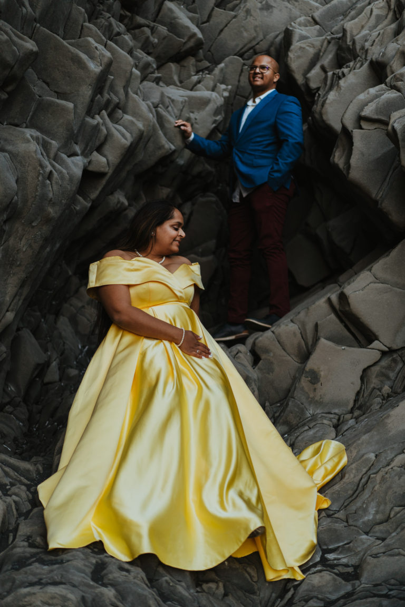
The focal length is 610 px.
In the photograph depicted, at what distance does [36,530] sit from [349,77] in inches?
170

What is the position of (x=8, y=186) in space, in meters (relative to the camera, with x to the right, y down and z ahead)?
(-1.05, -0.63, 3.33)

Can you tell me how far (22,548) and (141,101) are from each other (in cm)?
361

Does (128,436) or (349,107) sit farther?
(349,107)

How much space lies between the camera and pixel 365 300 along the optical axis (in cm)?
443

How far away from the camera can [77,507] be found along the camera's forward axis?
255 cm

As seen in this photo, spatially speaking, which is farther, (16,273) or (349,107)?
(349,107)

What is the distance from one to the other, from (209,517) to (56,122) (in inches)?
105

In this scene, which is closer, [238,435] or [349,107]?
[238,435]

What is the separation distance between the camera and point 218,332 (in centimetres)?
553

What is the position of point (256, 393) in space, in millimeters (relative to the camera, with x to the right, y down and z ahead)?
(370, 621, 4234)

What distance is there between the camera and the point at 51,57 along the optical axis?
4.02 meters

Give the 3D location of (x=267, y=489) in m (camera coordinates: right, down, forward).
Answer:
(0.31, 0.89, 2.92)

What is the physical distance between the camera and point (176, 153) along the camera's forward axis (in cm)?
534

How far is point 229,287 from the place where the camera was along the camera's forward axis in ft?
19.9

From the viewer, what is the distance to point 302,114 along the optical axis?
6.18 meters

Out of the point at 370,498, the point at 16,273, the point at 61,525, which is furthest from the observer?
the point at 16,273

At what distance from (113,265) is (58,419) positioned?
5.42 ft

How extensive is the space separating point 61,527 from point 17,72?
248 cm

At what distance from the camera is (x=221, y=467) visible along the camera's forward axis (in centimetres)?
272

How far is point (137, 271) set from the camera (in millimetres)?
3334

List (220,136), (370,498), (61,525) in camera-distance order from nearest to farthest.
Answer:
(61,525), (370,498), (220,136)

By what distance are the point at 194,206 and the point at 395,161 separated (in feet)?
7.40
